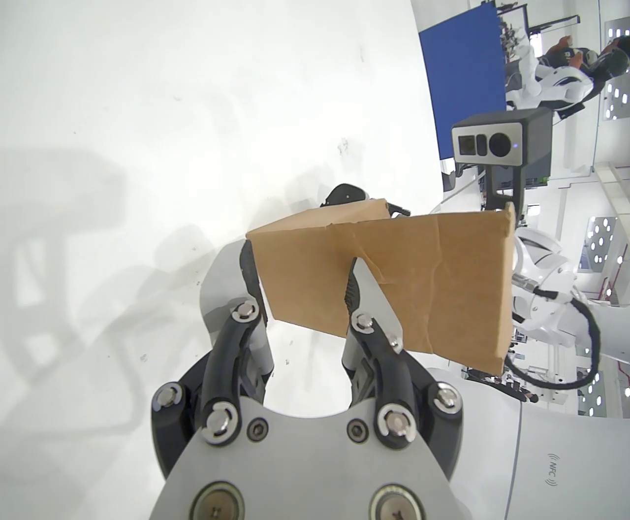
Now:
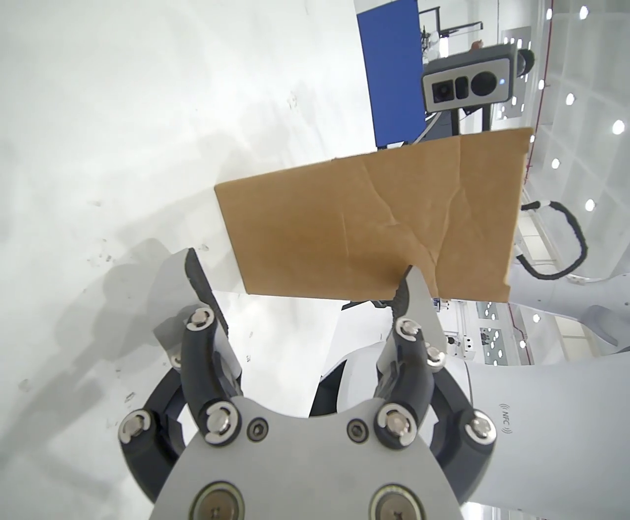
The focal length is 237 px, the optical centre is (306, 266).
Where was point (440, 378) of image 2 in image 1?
on the gripper
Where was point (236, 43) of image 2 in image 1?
[292, 114]
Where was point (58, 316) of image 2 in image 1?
[166, 318]
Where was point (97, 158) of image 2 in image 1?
[194, 222]
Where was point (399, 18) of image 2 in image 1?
[474, 28]
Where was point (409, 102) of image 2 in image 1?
[490, 110]
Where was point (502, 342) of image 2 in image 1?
[602, 387]
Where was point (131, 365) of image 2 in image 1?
[203, 353]
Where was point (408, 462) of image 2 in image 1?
on the gripper
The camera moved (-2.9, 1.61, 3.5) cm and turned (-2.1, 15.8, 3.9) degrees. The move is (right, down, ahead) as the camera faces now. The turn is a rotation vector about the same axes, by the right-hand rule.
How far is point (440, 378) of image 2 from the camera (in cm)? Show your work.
Same point in image 1: it moves with the camera, so can't triangulate
Depth ≈ 8.0 cm
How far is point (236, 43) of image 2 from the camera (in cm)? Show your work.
Same point in image 1: (292, 114)
Lens distortion: too large to triangulate
Depth ≈ 16.0 cm
